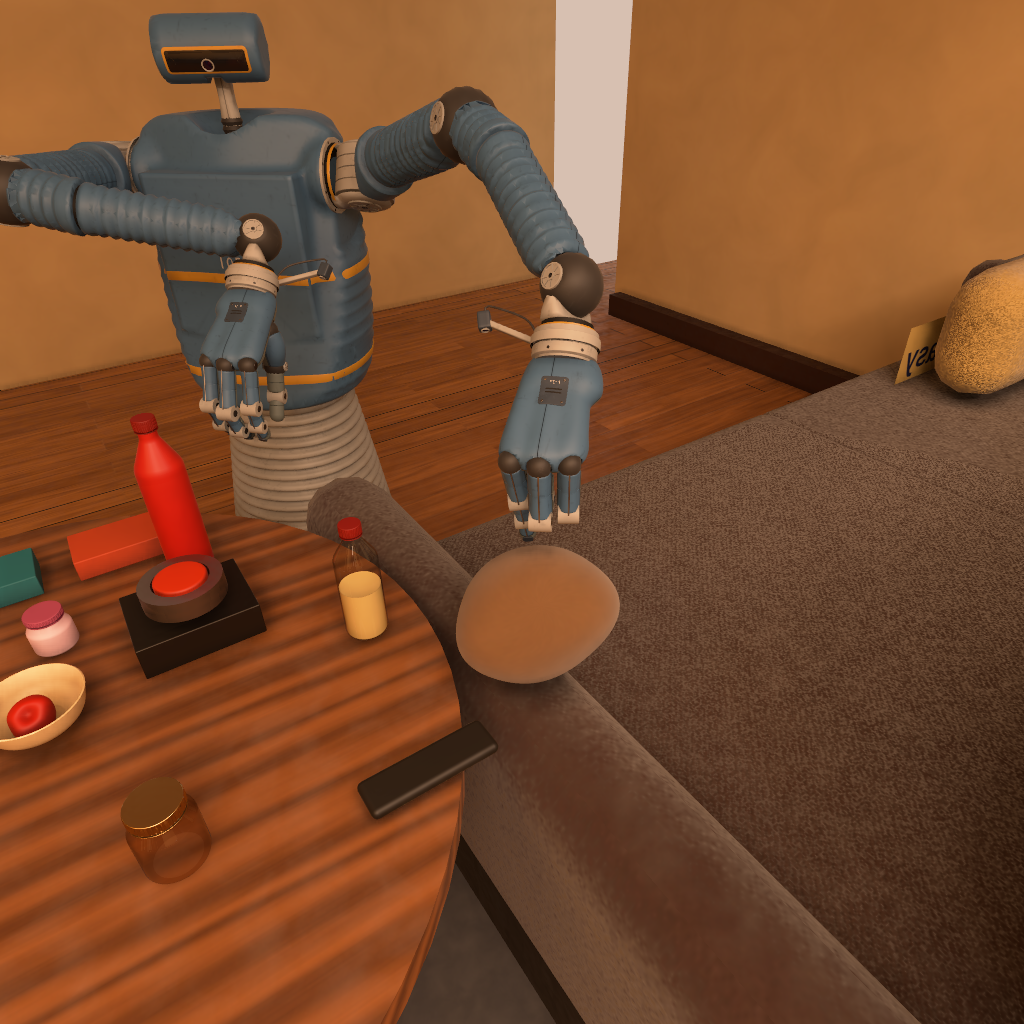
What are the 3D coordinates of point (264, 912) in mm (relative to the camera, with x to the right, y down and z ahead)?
(-236, 382, 668)

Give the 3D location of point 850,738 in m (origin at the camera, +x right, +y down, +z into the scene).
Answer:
(0.496, 0.332, 1.024)

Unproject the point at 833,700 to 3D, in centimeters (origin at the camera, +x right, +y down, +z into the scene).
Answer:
(49.8, 29.2, 108.3)

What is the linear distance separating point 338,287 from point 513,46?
3.700m

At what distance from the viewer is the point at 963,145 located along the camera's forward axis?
2636mm

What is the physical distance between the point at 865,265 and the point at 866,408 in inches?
60.29

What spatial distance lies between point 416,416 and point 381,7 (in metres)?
2.401

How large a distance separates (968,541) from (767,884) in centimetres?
101.6

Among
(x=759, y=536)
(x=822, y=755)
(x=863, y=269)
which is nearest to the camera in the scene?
(x=822, y=755)

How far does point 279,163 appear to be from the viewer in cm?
145.6

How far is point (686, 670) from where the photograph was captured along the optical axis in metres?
1.141

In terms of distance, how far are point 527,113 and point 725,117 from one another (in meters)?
1.658

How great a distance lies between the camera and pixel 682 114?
11.922ft

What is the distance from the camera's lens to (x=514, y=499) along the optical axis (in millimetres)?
876

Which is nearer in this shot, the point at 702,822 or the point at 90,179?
the point at 702,822

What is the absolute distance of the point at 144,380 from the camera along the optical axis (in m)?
3.739

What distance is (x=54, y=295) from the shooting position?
3607 millimetres

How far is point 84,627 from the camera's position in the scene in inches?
39.58

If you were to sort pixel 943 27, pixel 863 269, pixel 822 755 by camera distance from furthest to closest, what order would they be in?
1. pixel 863 269
2. pixel 943 27
3. pixel 822 755

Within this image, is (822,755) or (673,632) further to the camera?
(673,632)

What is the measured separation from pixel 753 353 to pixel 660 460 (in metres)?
2.238

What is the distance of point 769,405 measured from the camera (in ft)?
10.936
